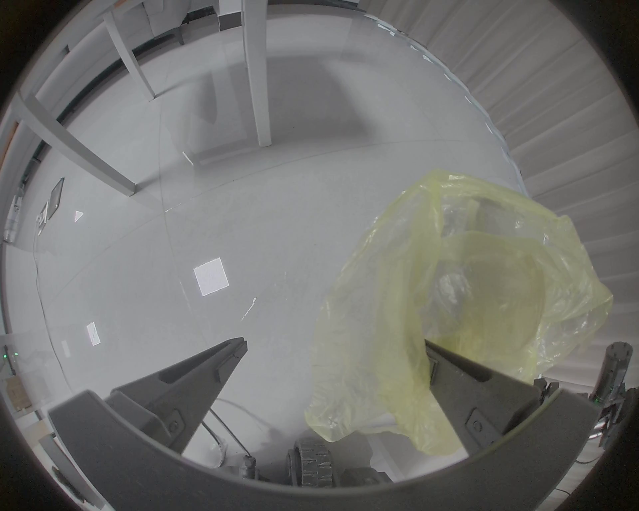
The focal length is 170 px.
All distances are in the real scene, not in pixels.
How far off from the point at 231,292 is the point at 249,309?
0.043 meters

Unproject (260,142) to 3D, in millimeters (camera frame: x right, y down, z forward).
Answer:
(-117, -229, 300)

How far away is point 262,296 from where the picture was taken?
0.286m

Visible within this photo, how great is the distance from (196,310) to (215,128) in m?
0.393

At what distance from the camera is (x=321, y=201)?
32.4cm

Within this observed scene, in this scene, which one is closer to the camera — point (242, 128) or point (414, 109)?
point (242, 128)

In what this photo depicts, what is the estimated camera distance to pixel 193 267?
10.56 inches

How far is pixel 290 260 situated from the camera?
30.2 centimetres

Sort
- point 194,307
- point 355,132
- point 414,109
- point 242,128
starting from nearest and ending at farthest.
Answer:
point 194,307, point 242,128, point 355,132, point 414,109

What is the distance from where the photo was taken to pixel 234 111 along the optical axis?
31.4cm

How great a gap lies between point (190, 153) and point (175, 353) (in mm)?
412

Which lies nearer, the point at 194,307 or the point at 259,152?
the point at 194,307

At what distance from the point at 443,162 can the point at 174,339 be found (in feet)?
2.634

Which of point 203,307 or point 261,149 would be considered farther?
point 261,149

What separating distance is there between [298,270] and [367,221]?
16.7 centimetres

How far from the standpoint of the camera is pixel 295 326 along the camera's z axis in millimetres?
290

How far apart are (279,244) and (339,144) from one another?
266 millimetres

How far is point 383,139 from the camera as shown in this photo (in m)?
0.375

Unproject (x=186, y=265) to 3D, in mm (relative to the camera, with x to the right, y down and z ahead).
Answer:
(-240, 18, 266)

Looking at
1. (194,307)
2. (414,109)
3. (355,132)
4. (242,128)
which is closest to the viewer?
(194,307)

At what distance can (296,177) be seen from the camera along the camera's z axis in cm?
32.1

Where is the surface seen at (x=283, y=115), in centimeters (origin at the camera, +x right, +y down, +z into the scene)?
(-8.3, -33.2, 33.4)

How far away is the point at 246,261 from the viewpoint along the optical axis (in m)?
0.287
